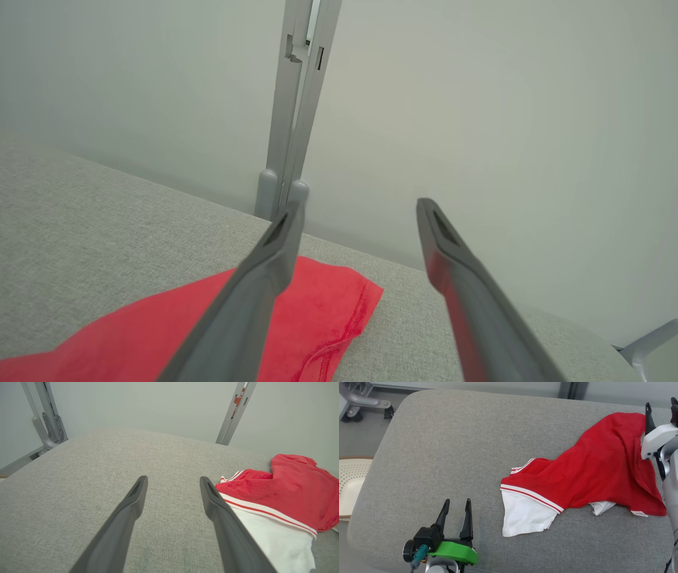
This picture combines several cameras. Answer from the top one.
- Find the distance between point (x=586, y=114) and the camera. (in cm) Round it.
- about 42 cm
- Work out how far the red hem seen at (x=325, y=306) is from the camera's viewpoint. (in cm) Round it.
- about 26 cm
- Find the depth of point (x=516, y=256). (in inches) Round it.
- about 24 in
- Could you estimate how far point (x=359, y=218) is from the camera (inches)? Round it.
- about 24 in
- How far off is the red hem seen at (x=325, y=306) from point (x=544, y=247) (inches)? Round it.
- about 21 in
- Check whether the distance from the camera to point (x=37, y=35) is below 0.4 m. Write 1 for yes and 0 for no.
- 0
